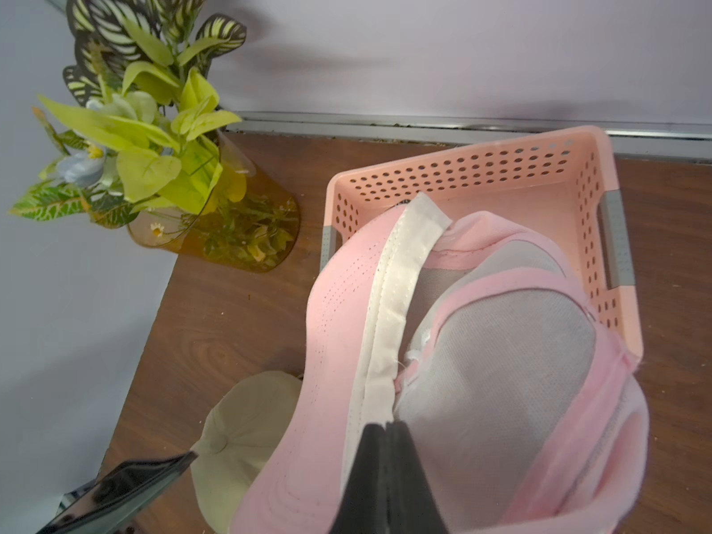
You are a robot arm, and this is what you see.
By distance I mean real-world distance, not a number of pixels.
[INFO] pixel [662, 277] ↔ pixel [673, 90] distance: 6.6 inches
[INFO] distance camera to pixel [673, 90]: 10.3 inches
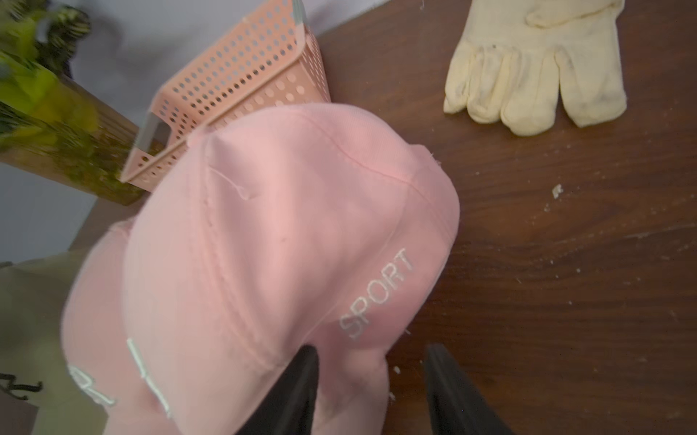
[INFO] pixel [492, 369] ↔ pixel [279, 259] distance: 5.8 inches
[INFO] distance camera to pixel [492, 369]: 6.0 inches
